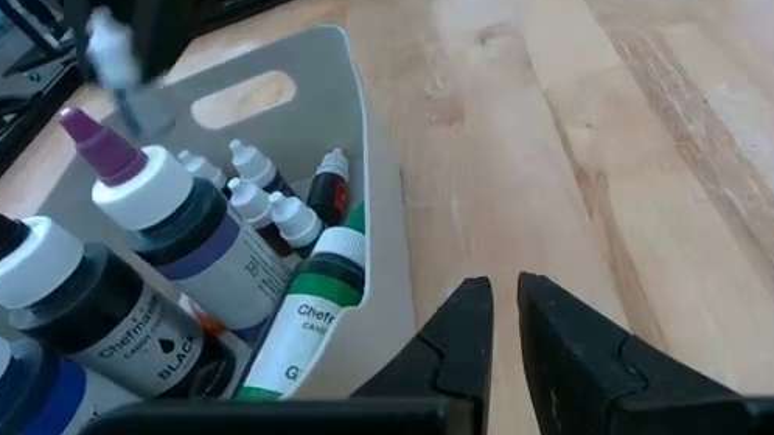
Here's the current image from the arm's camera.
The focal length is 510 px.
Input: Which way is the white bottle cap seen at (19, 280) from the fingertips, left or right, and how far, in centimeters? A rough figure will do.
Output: 14 left
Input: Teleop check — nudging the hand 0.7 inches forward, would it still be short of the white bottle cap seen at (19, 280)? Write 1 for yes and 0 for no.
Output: 1
